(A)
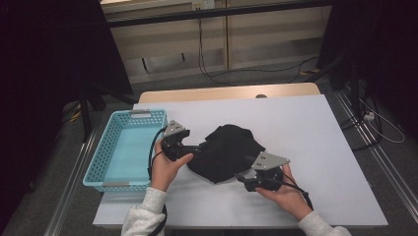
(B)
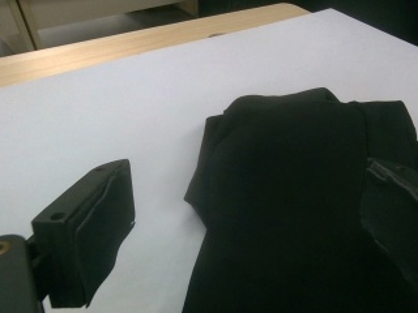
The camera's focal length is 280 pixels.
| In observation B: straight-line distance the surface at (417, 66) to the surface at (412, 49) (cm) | 5.8 |
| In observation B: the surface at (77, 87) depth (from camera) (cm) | 28.1 |
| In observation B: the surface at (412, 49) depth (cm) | 43.1 |
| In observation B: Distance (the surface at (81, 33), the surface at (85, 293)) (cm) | 179.5 |
